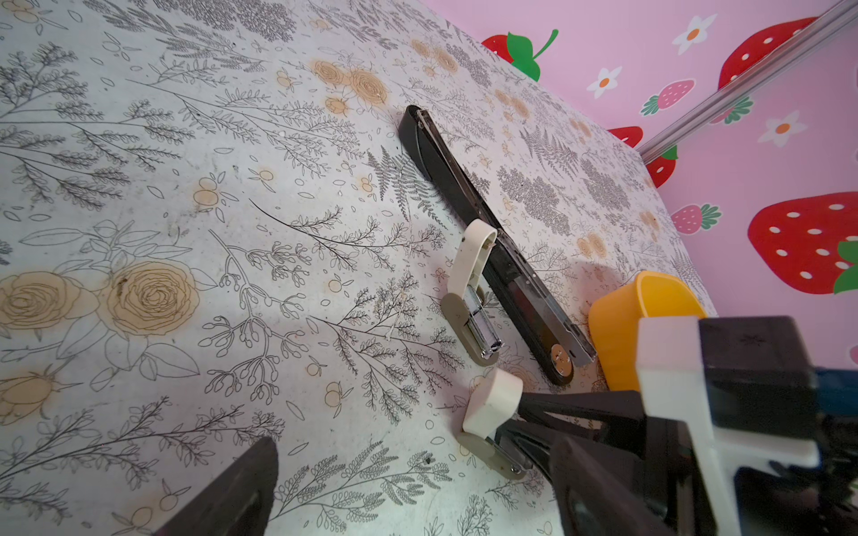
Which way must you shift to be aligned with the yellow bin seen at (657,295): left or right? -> For the yellow bin, it's right.
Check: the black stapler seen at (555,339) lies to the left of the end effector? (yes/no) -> No
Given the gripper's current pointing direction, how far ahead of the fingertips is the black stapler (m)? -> The black stapler is 0.176 m ahead.
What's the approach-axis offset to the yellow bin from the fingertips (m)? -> Estimated 0.256 m.
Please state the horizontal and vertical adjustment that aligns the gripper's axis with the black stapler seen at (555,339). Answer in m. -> You'd move 0.139 m to the right and 0.093 m down.
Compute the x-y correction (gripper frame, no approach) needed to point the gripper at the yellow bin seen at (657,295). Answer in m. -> To line the gripper up with the yellow bin seen at (657,295) in its own frame, it should move 0.299 m to the right and 0.092 m down.
